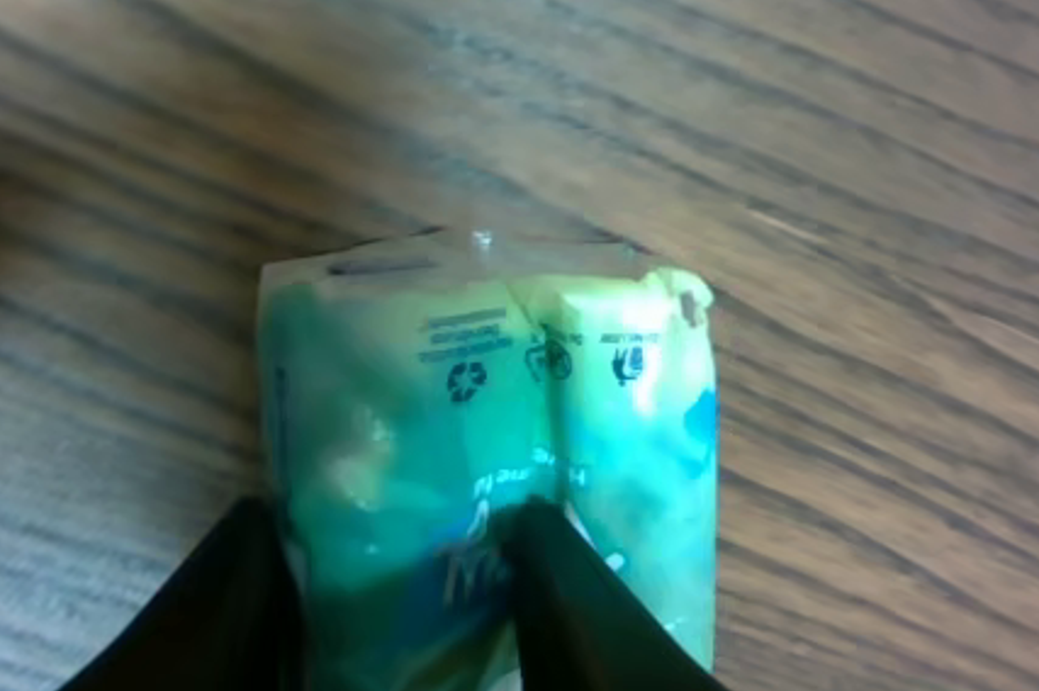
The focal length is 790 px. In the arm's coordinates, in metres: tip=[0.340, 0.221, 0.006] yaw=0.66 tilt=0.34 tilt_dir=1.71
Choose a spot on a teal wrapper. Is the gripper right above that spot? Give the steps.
Teal wrapper: pixel (490, 366)
Spot straight below the gripper: (419, 541)
Gap right in the picture ~ 0.005 m
Gap up in the picture ~ 0.025 m
Picture right, in the arm's axes = (cos(yaw), sin(yaw)) = (cos(0.66), sin(0.66)) = (0.790, 0.613)
Picture up, in the arm's axes = (-sin(yaw), cos(yaw)) = (-0.613, 0.790)
Move = gap right * picture right + gap up * picture up = 0.005 * (0.790, 0.613) + 0.025 * (-0.613, 0.790) = (-0.011, 0.023) m
New position = tip + move = (0.340, 0.221) + (-0.011, 0.023) = (0.329, 0.244) m
Length of the move = sqrt((-0.011)**2 + 0.023**2) = 0.025 m
Lined up (within 0.02 m)? 0.025 >= 0.02, so no
